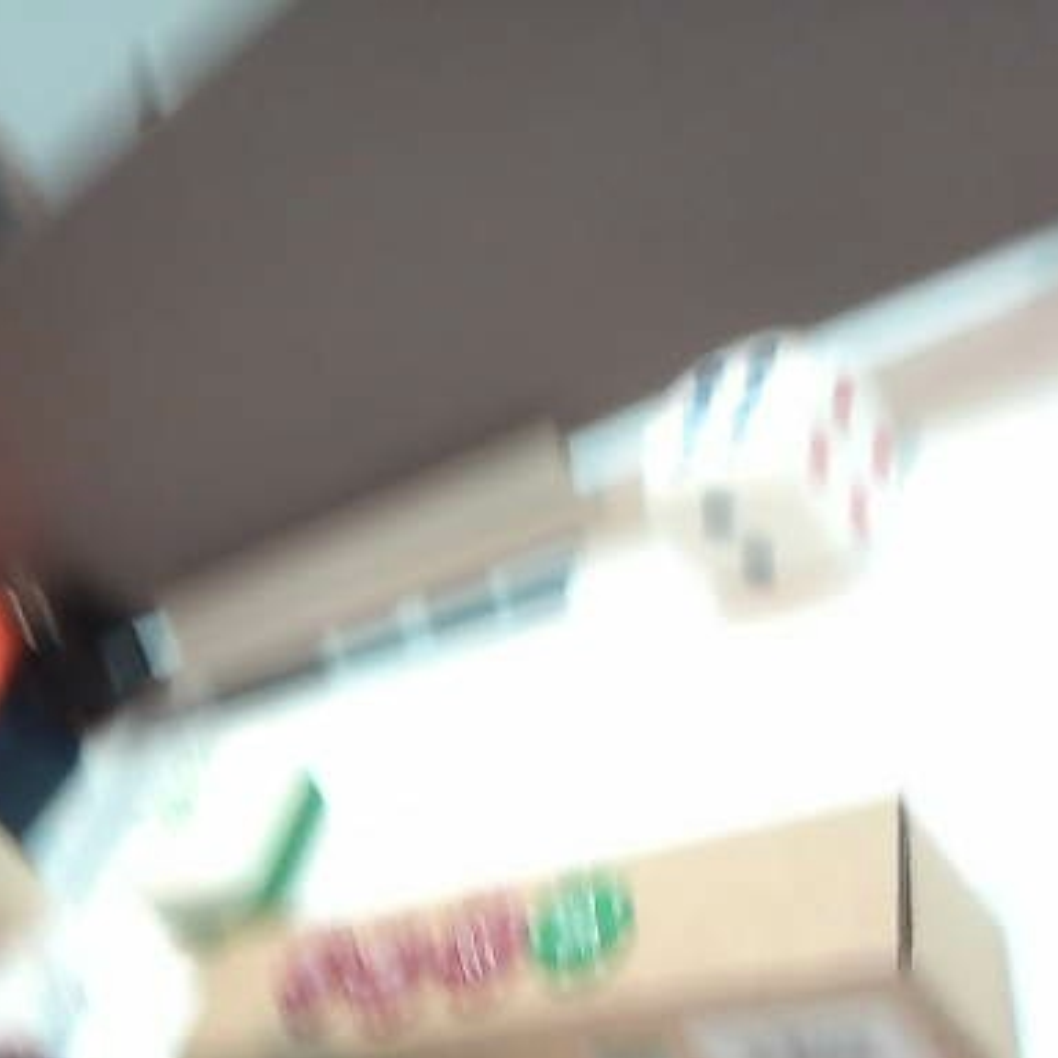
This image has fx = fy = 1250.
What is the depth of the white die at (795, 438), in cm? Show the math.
True size ≈ 10.5 cm
Endpoints: (691, 553), (857, 372)
Apparent size = √((857 - 691)² + (553 - 372)²) = 246 px
Depth = focal length · true size / apparent size = 1250 · 10.5 / 246 = 53.4 cm
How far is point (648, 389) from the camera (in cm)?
71.3
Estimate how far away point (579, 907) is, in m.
0.412
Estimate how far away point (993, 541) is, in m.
0.513
